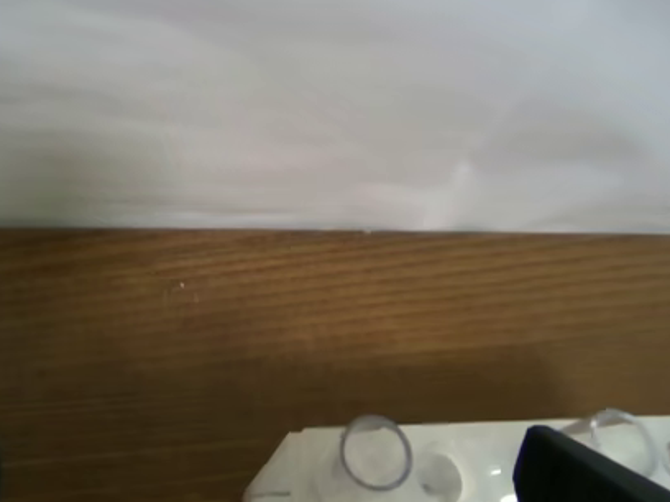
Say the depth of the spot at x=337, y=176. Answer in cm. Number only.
28.6
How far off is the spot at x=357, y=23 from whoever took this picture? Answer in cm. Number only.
21.3
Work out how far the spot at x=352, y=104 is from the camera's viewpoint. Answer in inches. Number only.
9.7
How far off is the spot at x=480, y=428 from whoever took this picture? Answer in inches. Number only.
6.9
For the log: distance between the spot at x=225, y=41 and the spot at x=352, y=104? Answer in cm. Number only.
6.6
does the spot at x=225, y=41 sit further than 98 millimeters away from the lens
Yep.
